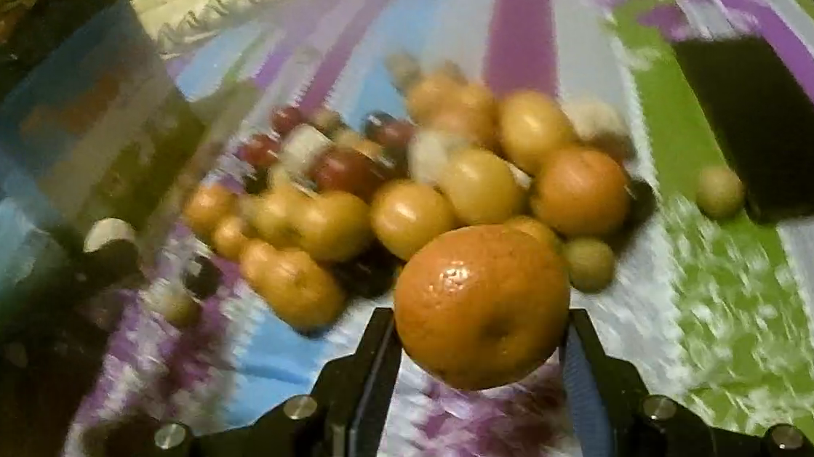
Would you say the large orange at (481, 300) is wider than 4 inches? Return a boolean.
False

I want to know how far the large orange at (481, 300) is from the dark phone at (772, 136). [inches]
8.3 inches.

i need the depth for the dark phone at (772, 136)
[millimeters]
211 millimeters.

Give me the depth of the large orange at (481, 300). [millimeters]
103 millimeters.

